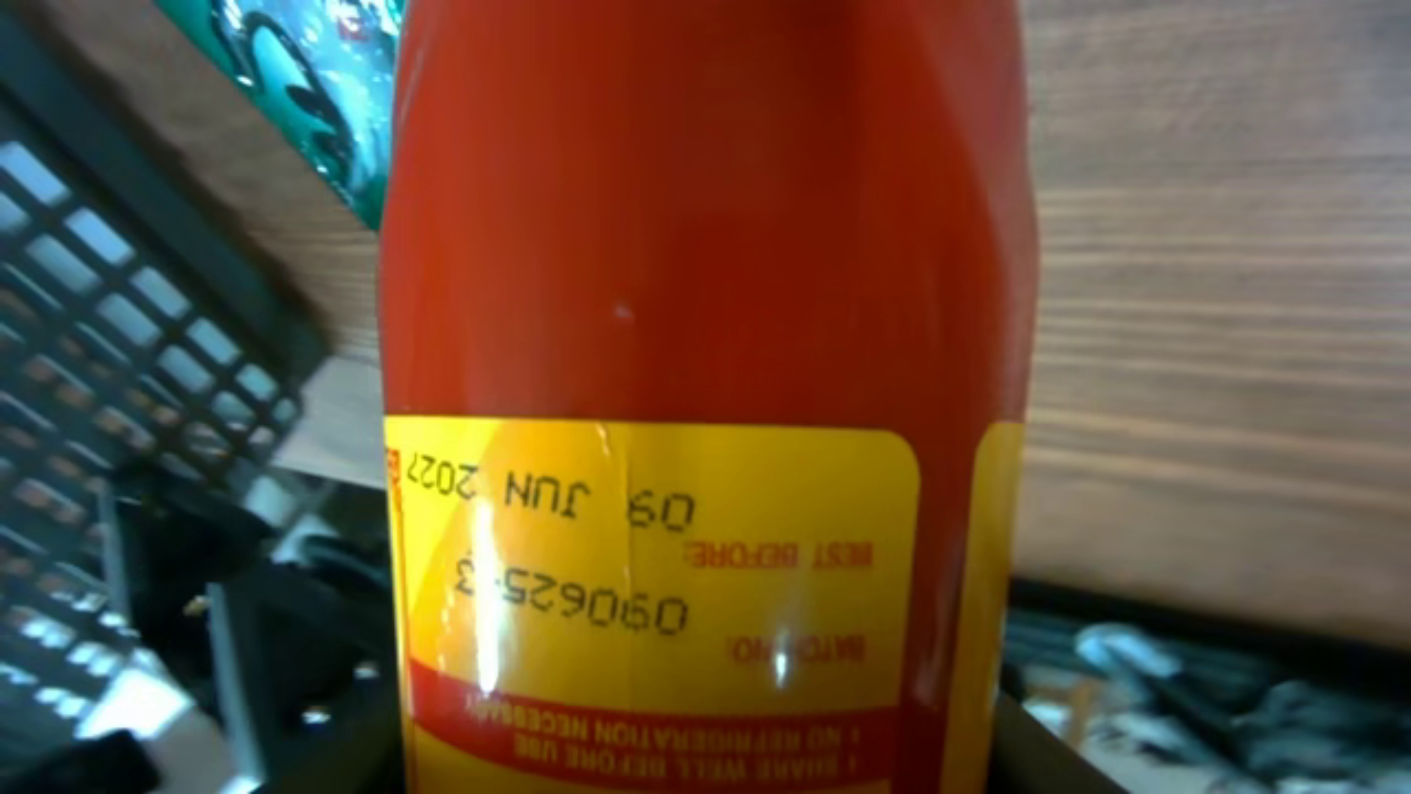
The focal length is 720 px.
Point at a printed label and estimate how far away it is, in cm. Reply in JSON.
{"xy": [653, 570], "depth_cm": 5.7}
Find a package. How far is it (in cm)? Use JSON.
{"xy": [708, 223], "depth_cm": 5.6}
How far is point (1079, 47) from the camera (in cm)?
17.6
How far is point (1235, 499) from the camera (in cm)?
26.8
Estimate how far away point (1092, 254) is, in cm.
21.6
